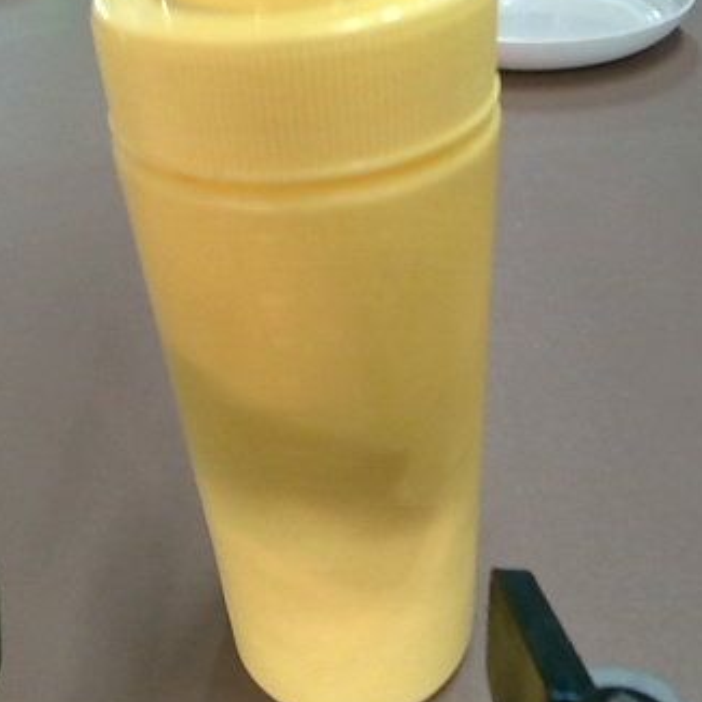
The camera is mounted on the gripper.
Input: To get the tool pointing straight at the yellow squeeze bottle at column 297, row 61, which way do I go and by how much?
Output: 0.4 in to the right / 3.7 in up
